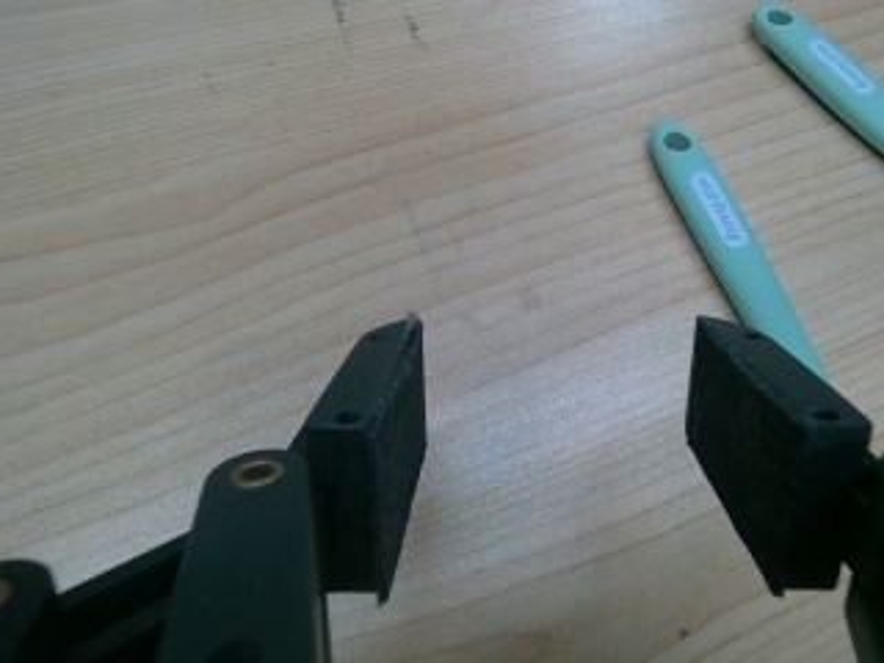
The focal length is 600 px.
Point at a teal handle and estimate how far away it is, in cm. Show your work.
Location: (703, 197)
Edges: (714, 267), (754, 243)
Span in the image = √((754 − 714)² + (267 − 243)²) = 47 px
Real span ≈ 1.2 cm
Distance from the camera = focal length × real span / span in the image = 600 × 1.2 / 47 = 15.3 cm
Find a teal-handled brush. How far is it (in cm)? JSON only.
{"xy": [857, 98], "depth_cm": 17.3}
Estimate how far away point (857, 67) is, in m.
0.178
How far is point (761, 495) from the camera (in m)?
0.078
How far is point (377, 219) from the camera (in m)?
0.156
